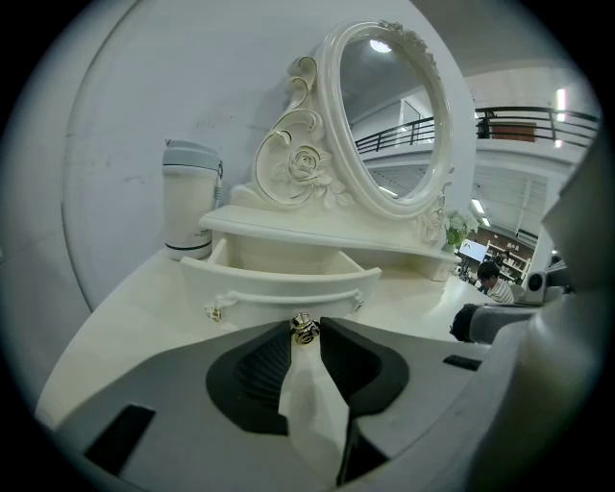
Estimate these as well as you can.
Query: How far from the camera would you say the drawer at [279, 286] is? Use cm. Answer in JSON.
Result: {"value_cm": 10.0}
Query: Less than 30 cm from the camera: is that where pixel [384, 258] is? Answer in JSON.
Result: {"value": false}
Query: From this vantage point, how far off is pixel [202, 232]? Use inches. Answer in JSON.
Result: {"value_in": 7.7}
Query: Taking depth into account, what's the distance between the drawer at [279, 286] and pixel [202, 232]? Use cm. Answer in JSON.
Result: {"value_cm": 18.1}
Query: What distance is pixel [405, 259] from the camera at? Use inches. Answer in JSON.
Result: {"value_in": 16.9}
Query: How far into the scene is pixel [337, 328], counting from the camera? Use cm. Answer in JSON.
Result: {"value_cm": 8.7}
